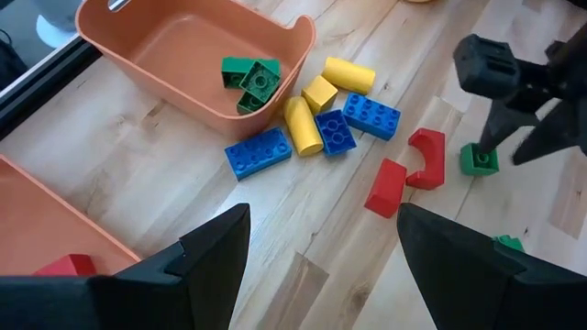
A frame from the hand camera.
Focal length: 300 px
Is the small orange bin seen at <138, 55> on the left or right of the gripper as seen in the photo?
left
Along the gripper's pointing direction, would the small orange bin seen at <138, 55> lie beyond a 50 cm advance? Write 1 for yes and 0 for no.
0
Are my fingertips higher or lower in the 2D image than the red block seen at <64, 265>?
higher
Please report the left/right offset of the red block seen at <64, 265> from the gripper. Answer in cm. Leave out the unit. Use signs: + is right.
-20.5
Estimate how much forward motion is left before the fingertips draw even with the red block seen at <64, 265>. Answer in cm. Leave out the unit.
10.7
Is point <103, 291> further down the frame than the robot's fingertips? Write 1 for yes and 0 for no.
1
